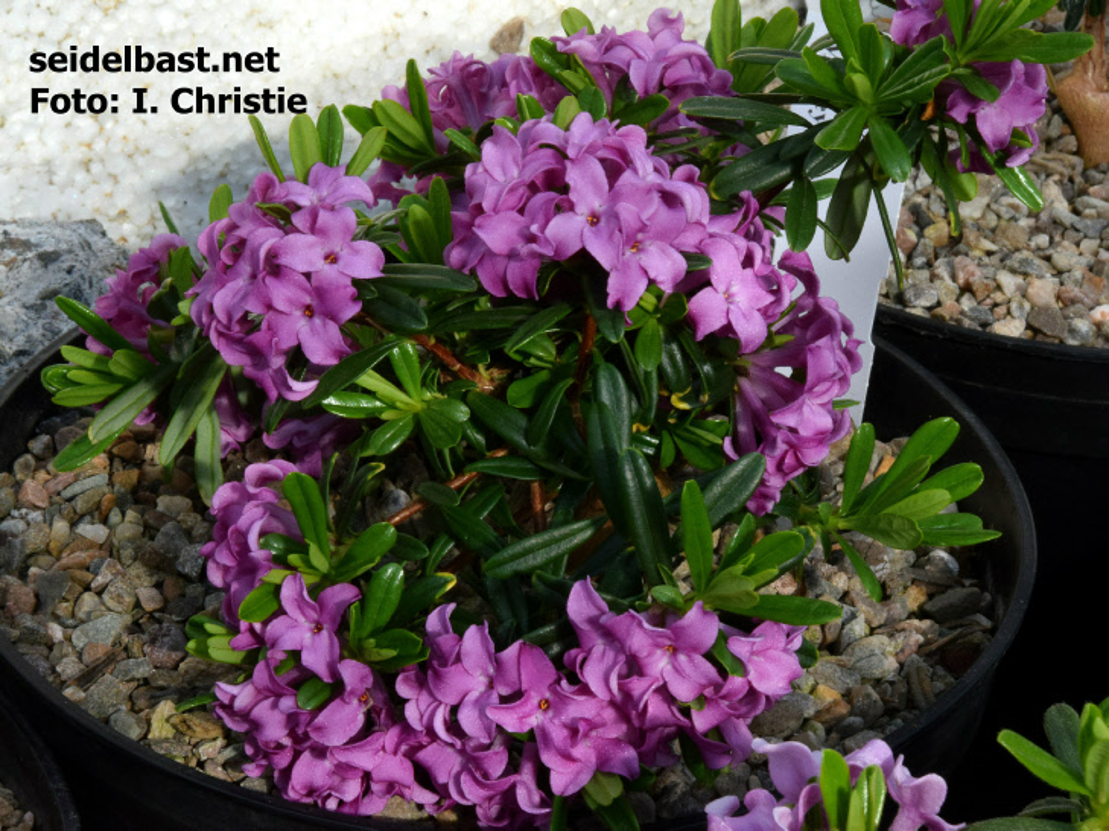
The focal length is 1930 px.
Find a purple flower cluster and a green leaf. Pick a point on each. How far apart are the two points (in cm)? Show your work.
Purple flower cluster: pixel (476, 691), depth ~ 28.7 cm
Green leaf: pixel (642, 513), depth ~ 28.7 cm
Offset in the image plane ~ 3.6 cm
Depth offset = 28.7 - 28.7 = 0.0 cm
Straight-line distance = sqrt(offset in the image plane**2 + depth offset**2) = sqrt(3.6**2 + 0.0**2) = 3.6 cm
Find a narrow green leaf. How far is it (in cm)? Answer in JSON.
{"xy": [540, 548], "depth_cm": 29.8}
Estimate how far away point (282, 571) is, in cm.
29.2
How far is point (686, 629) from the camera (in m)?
0.272
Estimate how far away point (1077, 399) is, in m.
0.421
